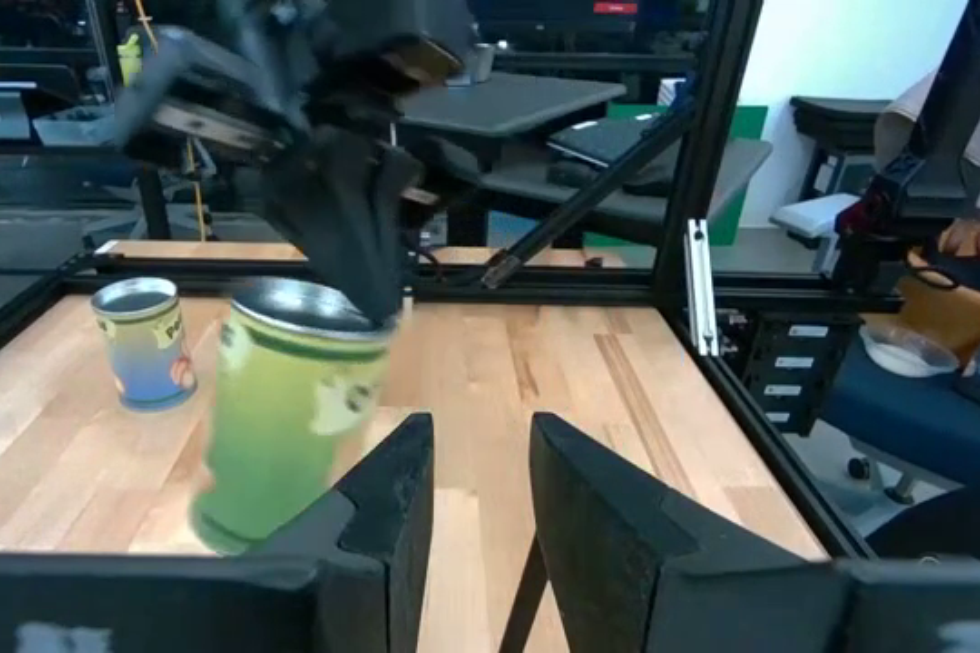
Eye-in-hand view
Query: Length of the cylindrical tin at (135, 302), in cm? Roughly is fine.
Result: About 12 cm, I think.
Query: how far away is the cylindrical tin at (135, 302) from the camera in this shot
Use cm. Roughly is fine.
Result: That's 49 cm.
